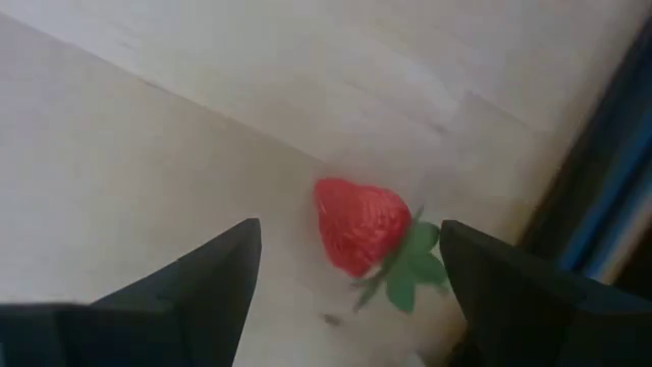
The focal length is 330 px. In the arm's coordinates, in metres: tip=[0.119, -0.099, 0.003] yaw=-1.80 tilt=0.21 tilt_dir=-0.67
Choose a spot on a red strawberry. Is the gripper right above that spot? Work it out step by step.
Red strawberry: at (359, 224)
Going straight down, the gripper lands at: (357, 238)
Gap right in the picture ≈ -0.002 m
Gap up in the picture ≈ 0.008 m
Picture right, in the arm's axes = (cos(yaw), sin(yaw)) = (cos(-1.80), sin(-1.80)) = (-0.227, -0.974)
Picture up, in the arm's axes = (-sin(yaw), cos(yaw)) = (0.974, -0.227)
Move = gap right × picture right + gap up × picture up = -0.002 × (-0.227, -0.974) + 0.008 × (0.974, -0.227) = (0.008, 0.000) m
Goal = tip + move = (0.119, -0.099) + (0.008, 0.000) = (0.127, -0.099) m
Length of the move = √(0.008² + 0.000²) = 0.008 m
Lined up (within 0.02 m)? 0.008 < 0.02, so yes
